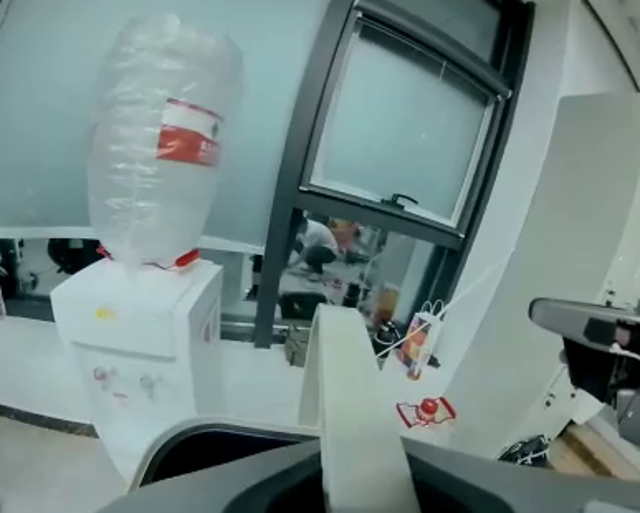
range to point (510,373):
774 millimeters.
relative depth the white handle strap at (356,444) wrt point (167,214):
-369 millimeters.
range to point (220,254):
1173 millimeters.
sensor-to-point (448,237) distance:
1185 millimeters.
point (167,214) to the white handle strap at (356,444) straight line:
489 millimeters.
